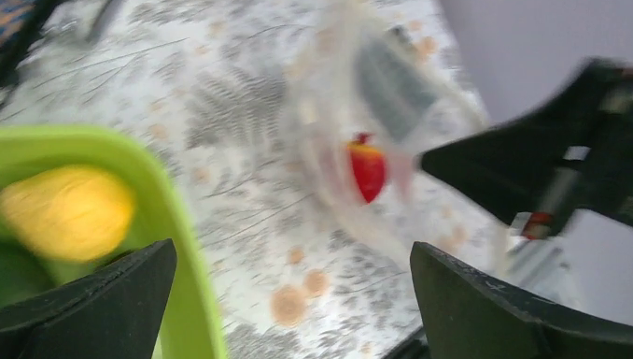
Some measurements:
the spot at pixel (569, 12) depth (cm) ... 61.1
the spot at pixel (482, 56) depth (cm) ... 72.1
the spot at pixel (614, 107) depth (cm) ... 19.5
the spot at pixel (194, 132) depth (cm) ... 40.9
the spot at pixel (114, 120) depth (cm) ... 36.8
